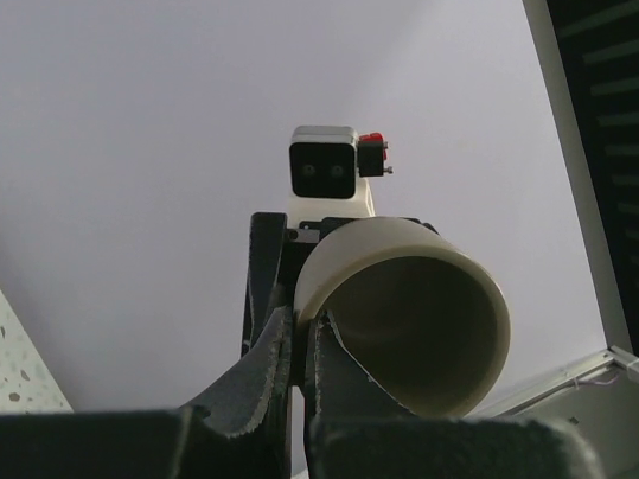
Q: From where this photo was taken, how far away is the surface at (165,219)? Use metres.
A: Its depth is about 0.740 metres.
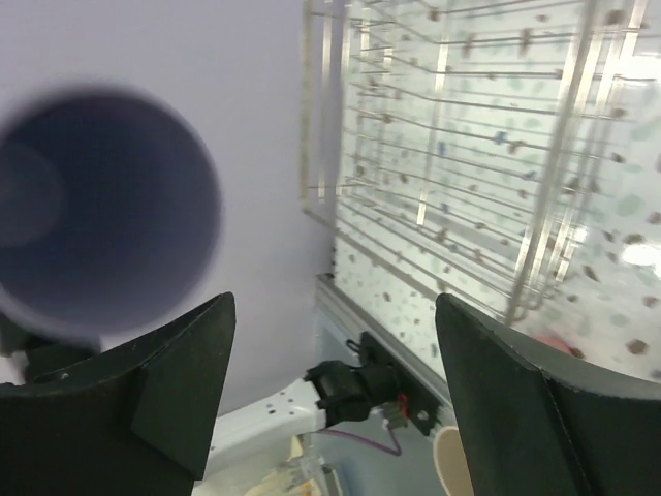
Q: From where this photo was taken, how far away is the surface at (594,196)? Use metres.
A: Its depth is about 0.348 metres.
